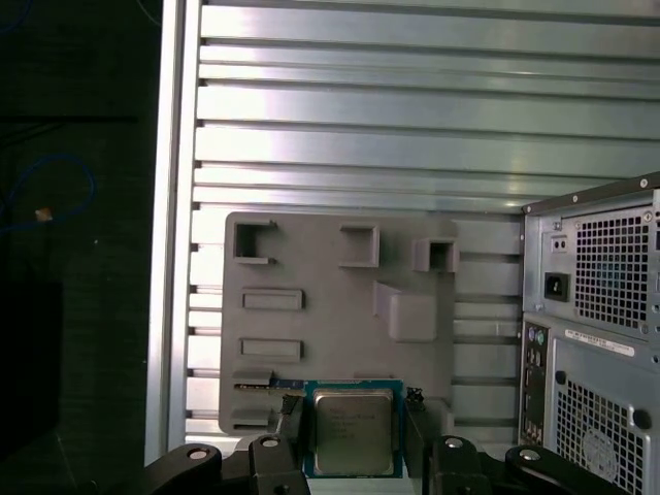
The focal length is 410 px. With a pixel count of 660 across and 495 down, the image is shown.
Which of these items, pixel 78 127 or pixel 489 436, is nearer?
pixel 489 436

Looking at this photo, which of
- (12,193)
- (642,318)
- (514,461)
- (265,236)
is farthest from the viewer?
(12,193)

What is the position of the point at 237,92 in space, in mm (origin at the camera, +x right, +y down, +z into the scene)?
(-90, -155, 392)

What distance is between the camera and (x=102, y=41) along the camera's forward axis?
1227 millimetres

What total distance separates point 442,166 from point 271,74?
7.40 inches

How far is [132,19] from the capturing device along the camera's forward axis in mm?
1229

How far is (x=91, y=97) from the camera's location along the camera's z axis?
122.7cm

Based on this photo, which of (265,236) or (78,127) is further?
(78,127)

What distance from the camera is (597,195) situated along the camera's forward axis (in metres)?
0.282

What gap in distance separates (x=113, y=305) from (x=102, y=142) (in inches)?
19.50

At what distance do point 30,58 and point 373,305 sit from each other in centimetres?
141.8

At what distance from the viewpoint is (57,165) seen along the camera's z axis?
4.016ft

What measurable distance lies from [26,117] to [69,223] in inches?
12.21

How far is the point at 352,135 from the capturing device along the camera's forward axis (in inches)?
15.48

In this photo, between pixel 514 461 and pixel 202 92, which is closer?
pixel 514 461

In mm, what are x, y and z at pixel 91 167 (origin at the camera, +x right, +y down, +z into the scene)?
(-726, -258, 1227)

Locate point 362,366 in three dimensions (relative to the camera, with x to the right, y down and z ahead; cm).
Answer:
(3.0, 10.7, 38.4)

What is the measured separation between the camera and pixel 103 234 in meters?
1.224

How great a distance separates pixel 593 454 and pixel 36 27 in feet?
5.414

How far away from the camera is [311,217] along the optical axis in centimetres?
38.5

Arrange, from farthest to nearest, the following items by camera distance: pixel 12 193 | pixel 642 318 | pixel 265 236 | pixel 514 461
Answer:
pixel 12 193 > pixel 265 236 > pixel 642 318 > pixel 514 461

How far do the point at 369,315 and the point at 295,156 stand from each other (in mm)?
167

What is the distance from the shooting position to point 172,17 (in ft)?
1.283
